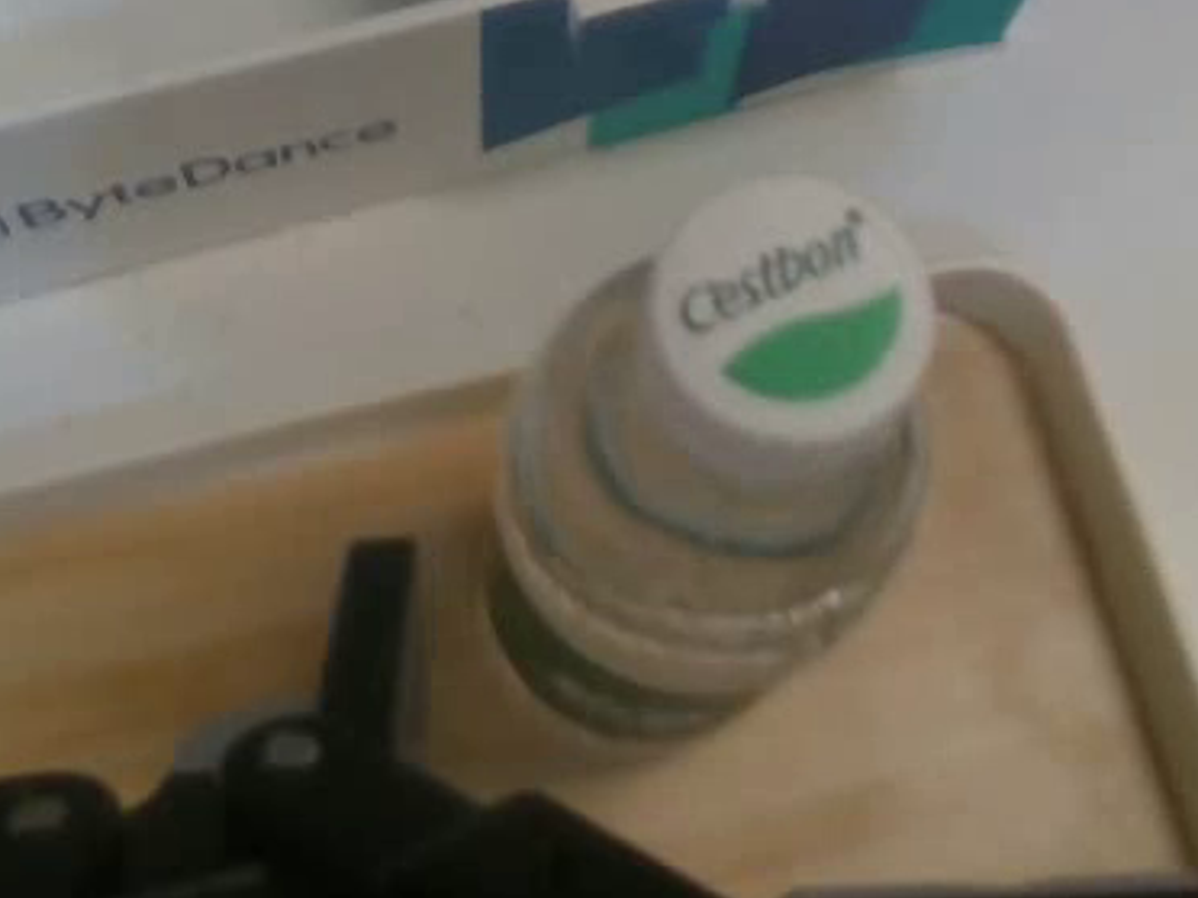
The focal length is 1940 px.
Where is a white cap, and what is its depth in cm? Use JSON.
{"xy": [787, 326], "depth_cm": 22.4}
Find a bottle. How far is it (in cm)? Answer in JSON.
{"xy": [716, 442], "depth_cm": 22.8}
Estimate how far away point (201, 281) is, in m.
0.415
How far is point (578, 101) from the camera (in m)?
0.401
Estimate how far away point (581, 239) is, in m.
0.421
